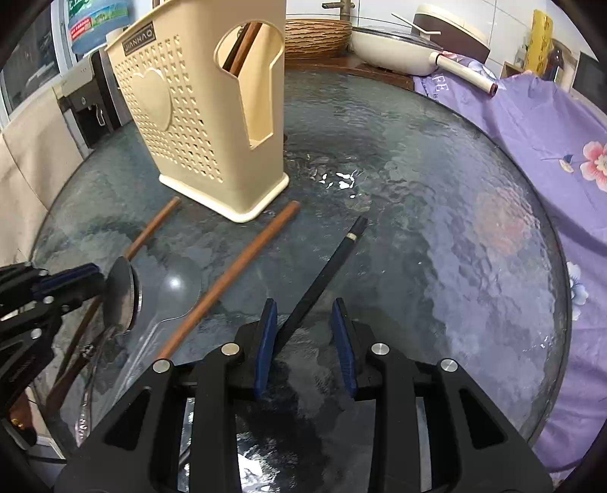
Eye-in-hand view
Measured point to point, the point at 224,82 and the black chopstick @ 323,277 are 13 centimetres apart.
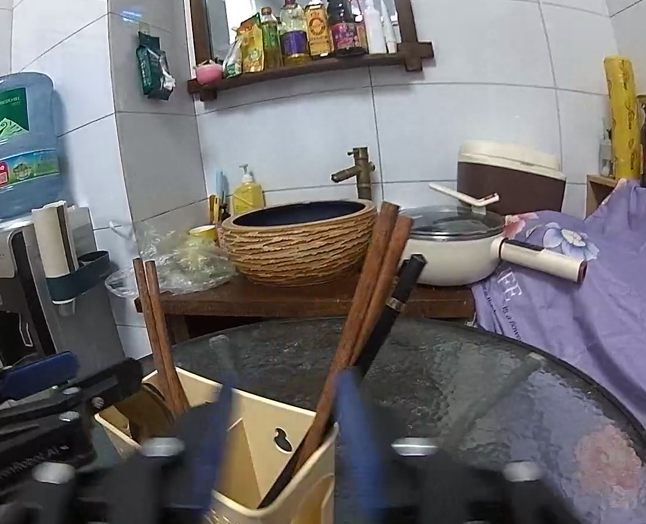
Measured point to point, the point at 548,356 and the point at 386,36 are 91 centimetres apart.
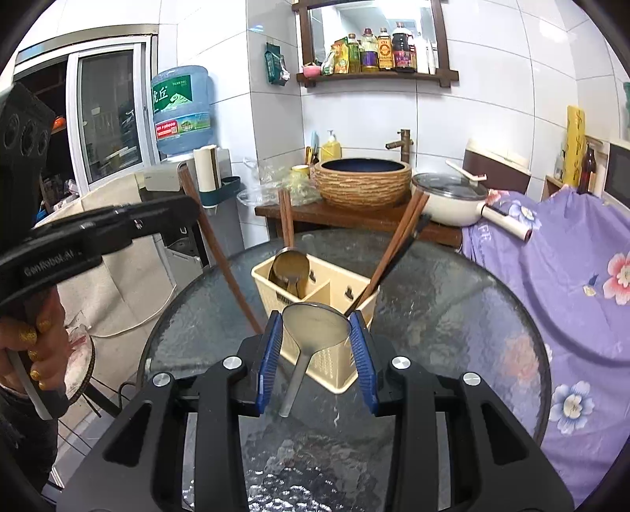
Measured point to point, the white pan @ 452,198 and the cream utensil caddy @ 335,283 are 55 centimetres apart.
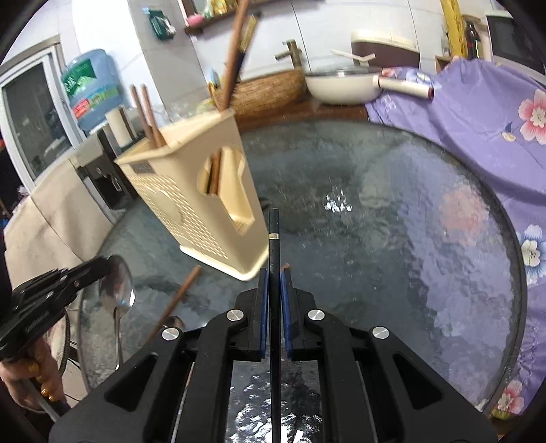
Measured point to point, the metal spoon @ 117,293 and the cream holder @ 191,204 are 11 centimetres apart.
